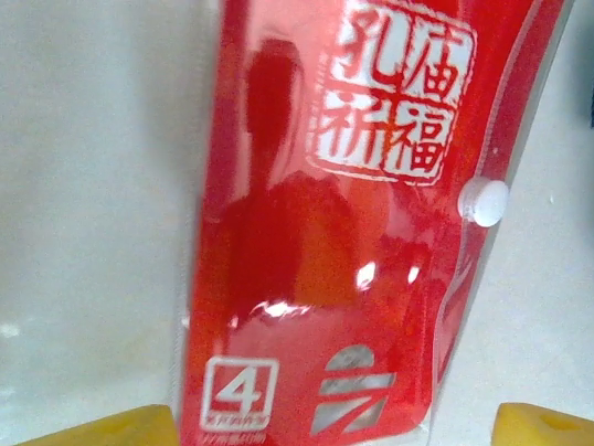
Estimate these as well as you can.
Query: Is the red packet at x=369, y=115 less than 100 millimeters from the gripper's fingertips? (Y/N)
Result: Y.
